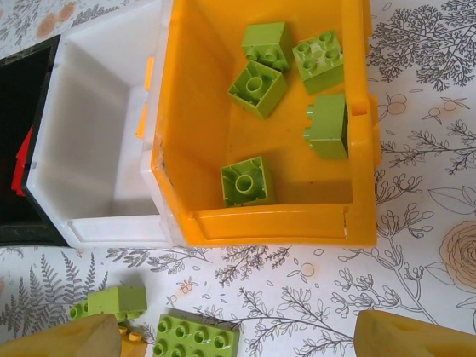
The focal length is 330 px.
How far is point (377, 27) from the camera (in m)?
0.24
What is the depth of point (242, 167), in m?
0.23
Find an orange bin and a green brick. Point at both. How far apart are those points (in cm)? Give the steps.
Orange bin: at (205, 133), depth ≈ 23.7 cm
Green brick: at (199, 348), depth ≈ 22.9 cm
Offset in the image plane ≈ 15.0 cm
Depth offset = 23.7 - 22.9 = 0.8 cm
Total distance = √(offset in the image plane² + depth offset²) = √(15.0² + 0.8²) = 15.0 cm
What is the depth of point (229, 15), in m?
0.24
